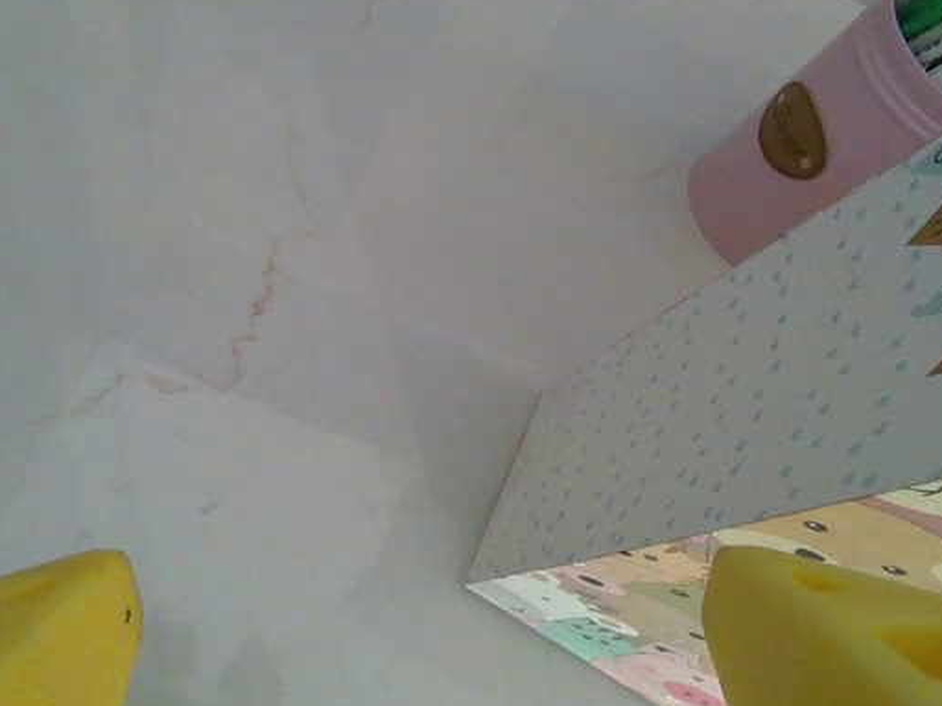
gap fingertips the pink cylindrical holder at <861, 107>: 14.5 in
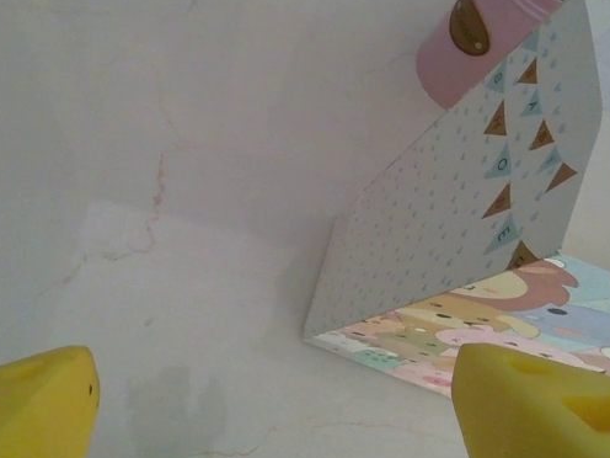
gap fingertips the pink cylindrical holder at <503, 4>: 14.9 in
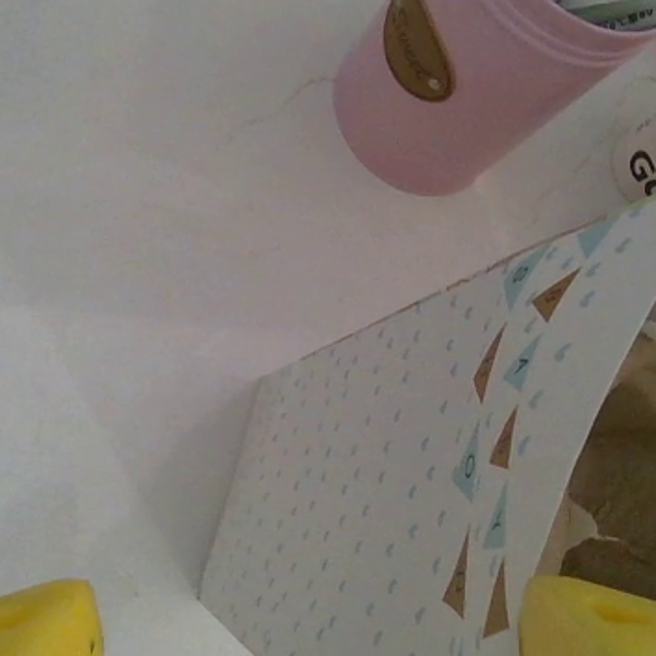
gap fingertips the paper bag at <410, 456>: 3.0 in
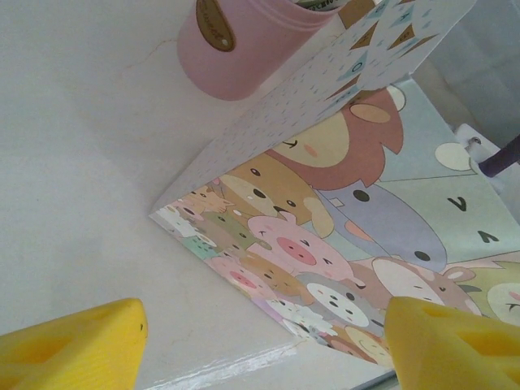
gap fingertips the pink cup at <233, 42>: 9.5 in
